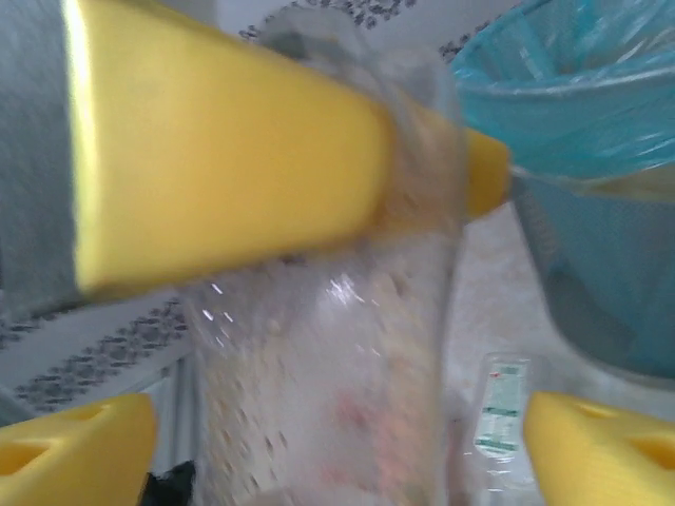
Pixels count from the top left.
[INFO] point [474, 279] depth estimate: 54 cm
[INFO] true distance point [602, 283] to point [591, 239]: 4 cm
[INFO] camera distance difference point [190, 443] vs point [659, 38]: 20 cm
